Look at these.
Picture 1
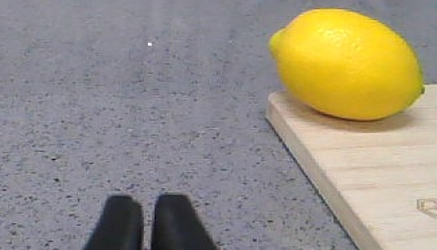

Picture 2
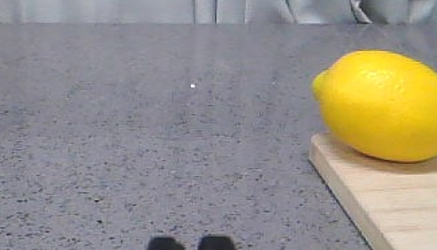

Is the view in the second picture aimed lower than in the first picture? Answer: no
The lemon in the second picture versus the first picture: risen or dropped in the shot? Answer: dropped
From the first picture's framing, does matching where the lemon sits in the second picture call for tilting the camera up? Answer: yes
